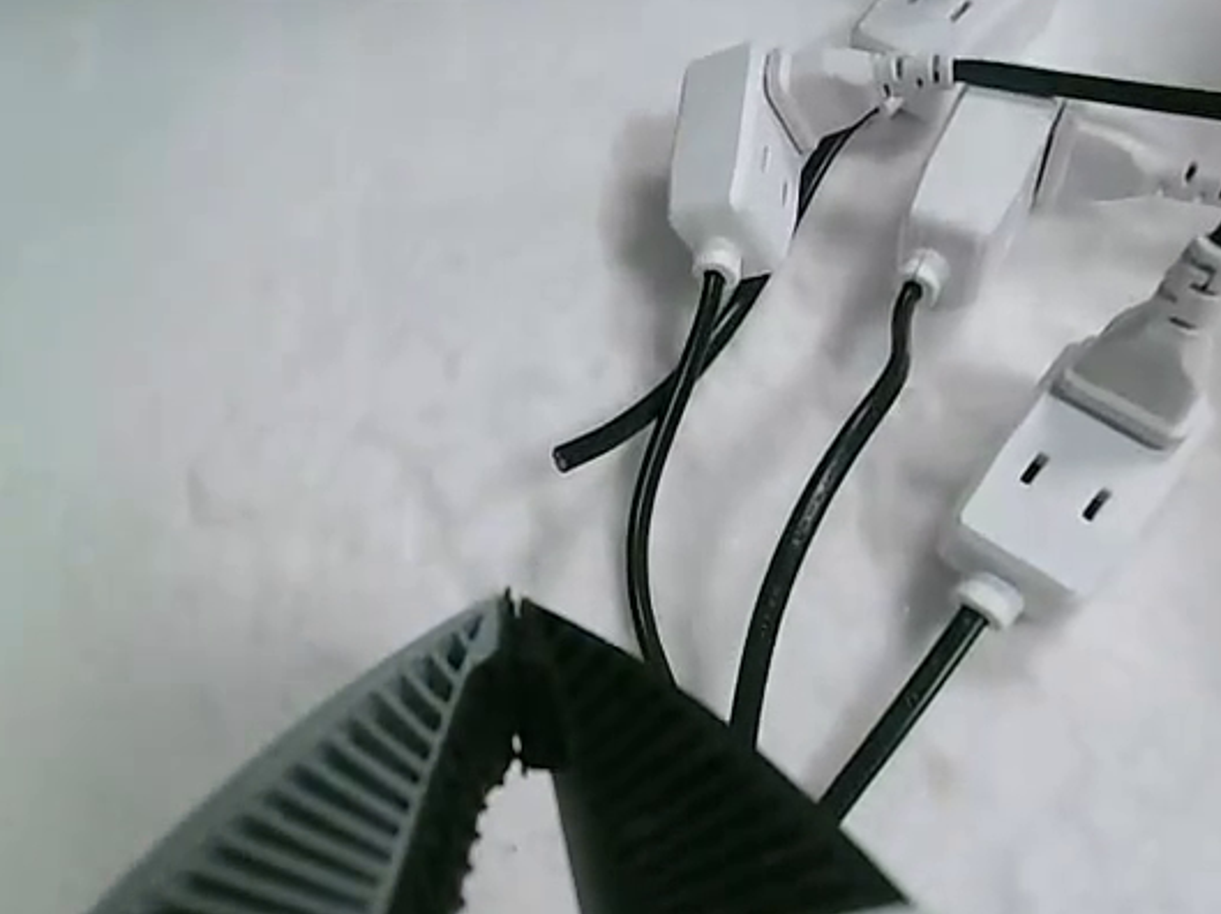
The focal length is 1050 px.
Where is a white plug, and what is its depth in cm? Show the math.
Location: (732, 160)
Opposite edges: (725, 277), (748, 45)
Apparent size = √((748 − 725)² + (277 − 45)²) = 233 px
Actual size ≈ 5.0 cm
Distance from the camera = focal length × actual size / apparent size = 1050 × 5.0 / 233 = 22.5 cm
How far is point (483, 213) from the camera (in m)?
0.244
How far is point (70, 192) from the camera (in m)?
0.270
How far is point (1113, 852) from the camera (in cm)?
16.9
